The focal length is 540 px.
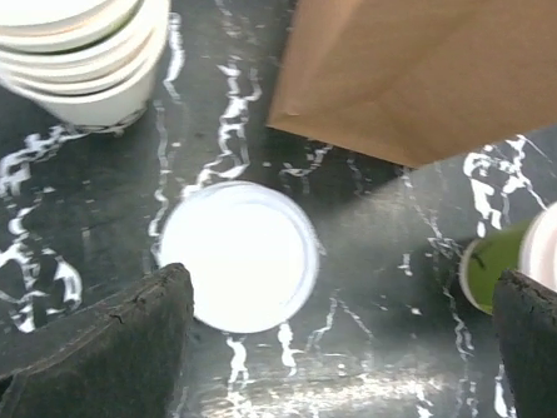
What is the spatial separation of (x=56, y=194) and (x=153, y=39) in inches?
5.87

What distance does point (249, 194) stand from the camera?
1.149 feet

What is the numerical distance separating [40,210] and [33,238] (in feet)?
0.06

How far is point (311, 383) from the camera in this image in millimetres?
370

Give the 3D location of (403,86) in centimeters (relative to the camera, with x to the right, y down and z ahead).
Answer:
(7.1, -6.9, 29.9)

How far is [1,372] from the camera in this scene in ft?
0.27

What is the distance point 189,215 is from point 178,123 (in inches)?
2.75

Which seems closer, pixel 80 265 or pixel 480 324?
pixel 80 265

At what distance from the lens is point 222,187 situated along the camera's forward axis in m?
0.35

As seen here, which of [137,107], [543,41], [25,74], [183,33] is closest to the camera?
[543,41]

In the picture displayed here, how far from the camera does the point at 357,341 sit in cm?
37.9

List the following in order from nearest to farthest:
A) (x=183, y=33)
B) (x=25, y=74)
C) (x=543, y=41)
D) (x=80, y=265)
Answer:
(x=543, y=41) < (x=25, y=74) < (x=80, y=265) < (x=183, y=33)

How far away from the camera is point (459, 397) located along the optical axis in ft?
1.26

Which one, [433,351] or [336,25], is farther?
[433,351]

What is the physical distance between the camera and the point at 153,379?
12.6 cm

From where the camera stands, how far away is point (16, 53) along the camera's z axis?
0.681ft

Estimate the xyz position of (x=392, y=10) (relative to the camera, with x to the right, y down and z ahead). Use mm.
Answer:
(44, -76, 204)

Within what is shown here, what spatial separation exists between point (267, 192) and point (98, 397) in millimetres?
256

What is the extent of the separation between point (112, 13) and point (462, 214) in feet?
0.97

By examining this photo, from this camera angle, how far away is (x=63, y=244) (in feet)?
1.17

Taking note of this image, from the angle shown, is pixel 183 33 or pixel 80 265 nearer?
pixel 80 265

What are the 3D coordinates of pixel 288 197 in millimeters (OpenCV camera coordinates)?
(8, -8, 383)

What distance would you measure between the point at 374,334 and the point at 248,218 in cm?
12.6
